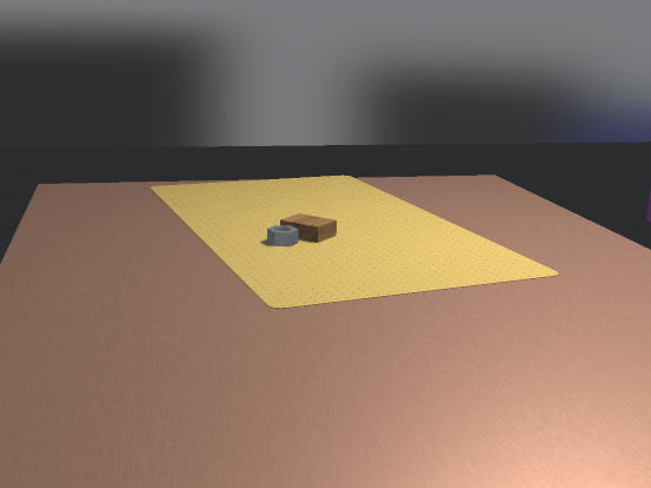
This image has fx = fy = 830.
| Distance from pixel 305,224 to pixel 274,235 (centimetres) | 6 |
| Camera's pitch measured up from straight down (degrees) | 74 |
